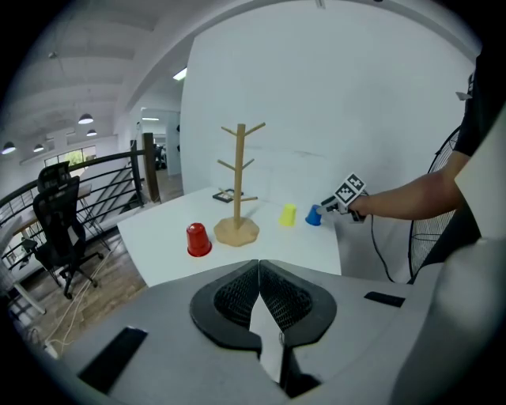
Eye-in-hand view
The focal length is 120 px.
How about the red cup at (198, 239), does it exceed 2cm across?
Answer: yes
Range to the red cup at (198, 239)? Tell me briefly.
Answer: The camera is separated from the red cup at (198, 239) by 290mm.
